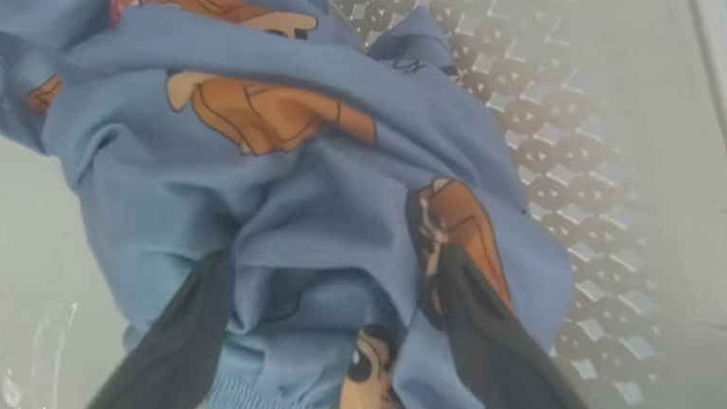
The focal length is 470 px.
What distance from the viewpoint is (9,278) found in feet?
0.528

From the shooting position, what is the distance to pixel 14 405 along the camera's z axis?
0.540 feet

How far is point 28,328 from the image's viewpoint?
0.538 ft

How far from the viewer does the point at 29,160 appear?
15.9 centimetres

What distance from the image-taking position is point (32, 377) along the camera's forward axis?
16.6 centimetres

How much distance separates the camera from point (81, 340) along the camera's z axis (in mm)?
169
